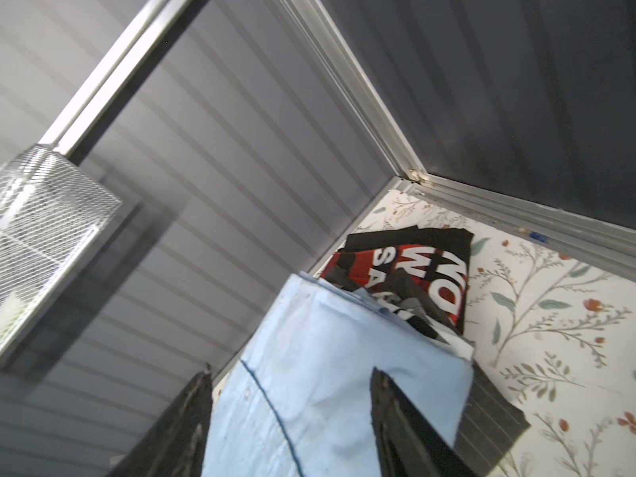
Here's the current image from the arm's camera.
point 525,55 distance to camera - 25.6 centimeters
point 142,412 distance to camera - 55.6 centimeters
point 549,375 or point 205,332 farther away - point 205,332
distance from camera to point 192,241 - 47.5 centimeters
